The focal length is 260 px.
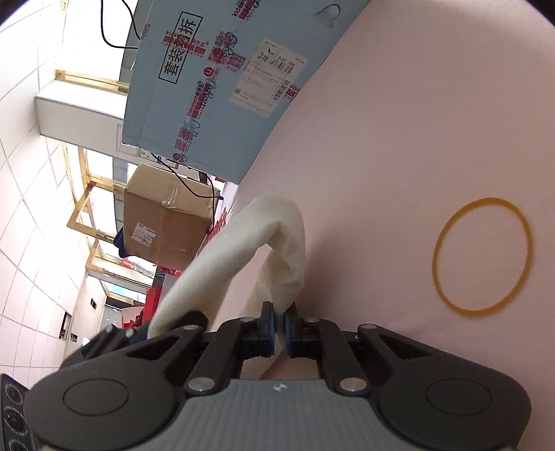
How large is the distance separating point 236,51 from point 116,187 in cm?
353.9

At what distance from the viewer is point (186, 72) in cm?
32.8

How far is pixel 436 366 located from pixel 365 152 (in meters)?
0.146

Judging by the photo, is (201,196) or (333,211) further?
(201,196)

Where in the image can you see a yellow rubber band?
(482, 258)

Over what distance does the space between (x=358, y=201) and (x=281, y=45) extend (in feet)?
0.972

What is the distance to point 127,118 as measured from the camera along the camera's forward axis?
39.4 cm

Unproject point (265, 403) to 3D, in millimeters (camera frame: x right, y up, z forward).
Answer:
(-3, -34, 49)

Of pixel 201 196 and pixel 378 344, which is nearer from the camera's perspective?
pixel 378 344

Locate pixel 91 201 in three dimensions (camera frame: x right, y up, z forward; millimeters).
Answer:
(-2921, 709, 3243)

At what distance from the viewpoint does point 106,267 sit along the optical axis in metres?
4.217

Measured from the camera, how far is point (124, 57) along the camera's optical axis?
1966 mm

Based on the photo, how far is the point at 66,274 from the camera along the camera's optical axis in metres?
3.341

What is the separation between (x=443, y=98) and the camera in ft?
0.339

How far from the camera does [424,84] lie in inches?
4.69

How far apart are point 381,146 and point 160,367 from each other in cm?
16.3

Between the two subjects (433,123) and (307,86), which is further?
(307,86)

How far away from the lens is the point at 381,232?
13.0 centimetres
